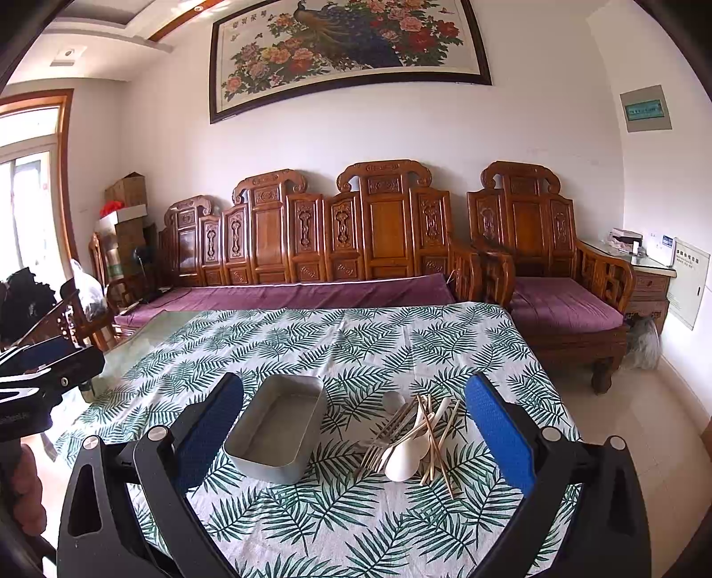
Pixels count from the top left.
Q: Which is farther away in this picture, the leaf-print counter located at (356, 338) or pixel (525, 250)?
A: pixel (525, 250)
Q: Of the two, pixel (569, 185) and the empty metal tray located at (276, 429), which one is farther back?
A: pixel (569, 185)
Q: Given pixel (578, 206) and pixel (220, 127), return the one closer to the camera.
A: pixel (578, 206)
Q: Pixel (389, 79) closer than 80 cm to the lens? (yes/no)
A: no
Q: how far is the leaf-print counter located at (356, 338) from pixel (578, 206) in real life
Measure in centimetres. Digits only.
A: 160.6
